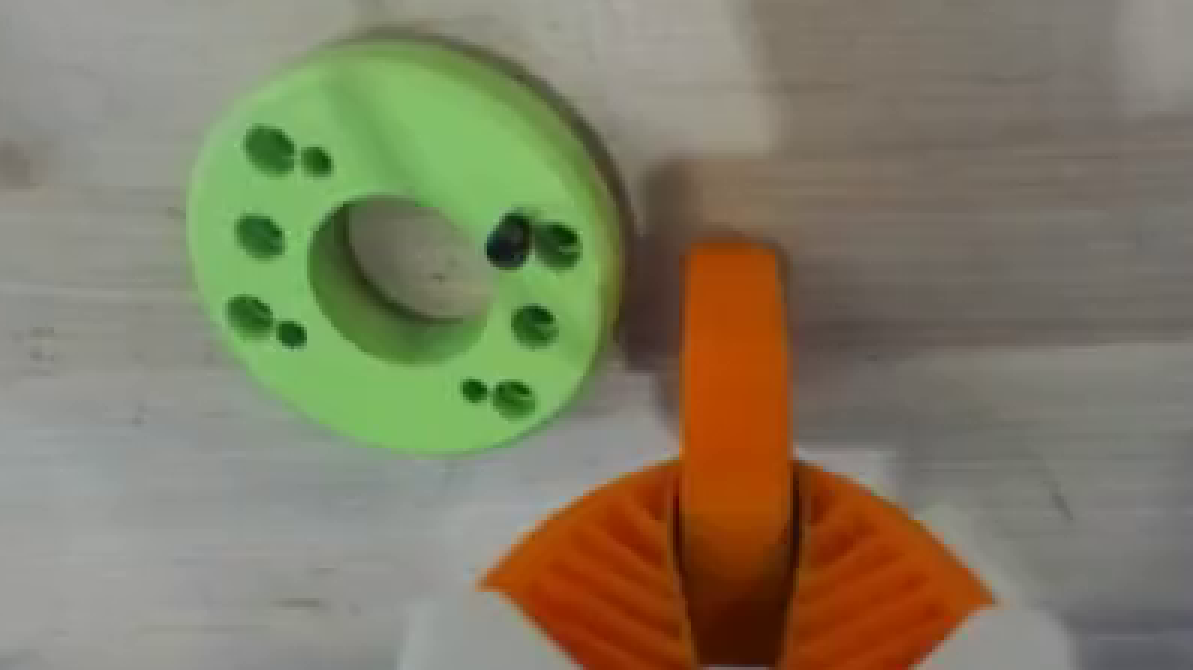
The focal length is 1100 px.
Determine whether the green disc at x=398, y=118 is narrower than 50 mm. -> No.
